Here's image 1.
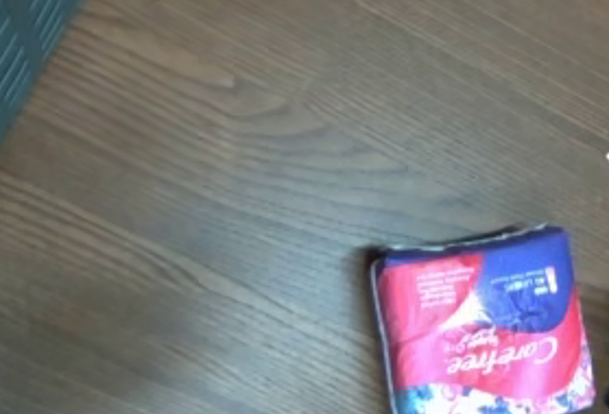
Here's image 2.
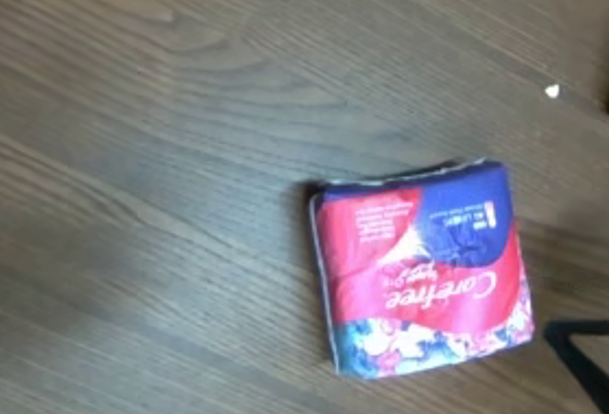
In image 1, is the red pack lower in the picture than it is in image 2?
Yes.
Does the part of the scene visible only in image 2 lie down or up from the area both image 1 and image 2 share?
Down.
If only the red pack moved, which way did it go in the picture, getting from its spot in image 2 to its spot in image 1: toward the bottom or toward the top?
Toward the bottom.
